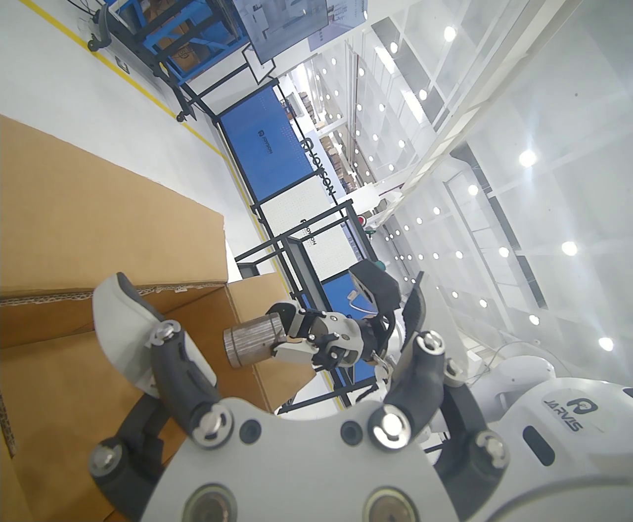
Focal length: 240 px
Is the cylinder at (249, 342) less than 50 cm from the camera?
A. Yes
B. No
A. Yes
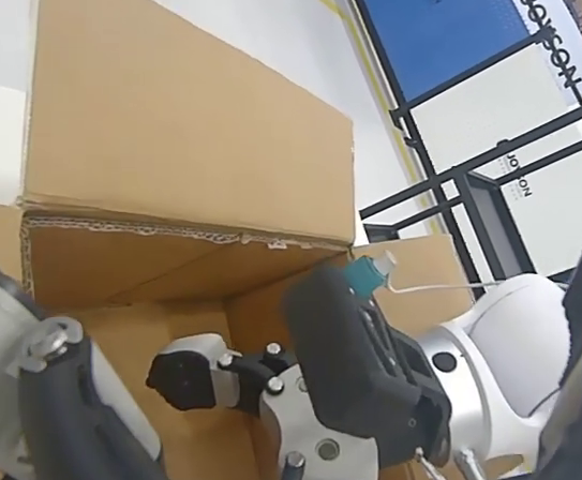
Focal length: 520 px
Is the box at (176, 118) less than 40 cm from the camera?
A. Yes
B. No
A. Yes
